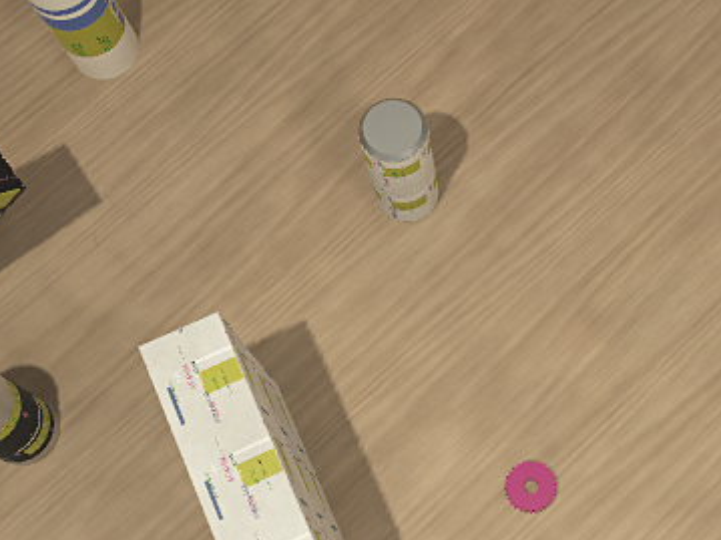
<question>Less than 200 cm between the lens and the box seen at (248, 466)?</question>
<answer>yes</answer>
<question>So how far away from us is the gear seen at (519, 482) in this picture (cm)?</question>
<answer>~95.1 cm</answer>
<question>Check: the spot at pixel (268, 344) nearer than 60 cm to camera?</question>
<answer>no</answer>
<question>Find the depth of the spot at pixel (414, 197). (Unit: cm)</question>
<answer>~99.3 cm</answer>
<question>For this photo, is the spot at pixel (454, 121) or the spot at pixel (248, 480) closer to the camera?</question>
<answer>the spot at pixel (248, 480)</answer>
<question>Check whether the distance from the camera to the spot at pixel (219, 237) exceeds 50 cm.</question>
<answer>yes</answer>
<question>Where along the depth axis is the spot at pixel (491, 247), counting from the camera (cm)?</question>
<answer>~102.7 cm</answer>
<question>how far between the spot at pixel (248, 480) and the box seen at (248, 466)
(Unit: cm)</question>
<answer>~0.9 cm</answer>
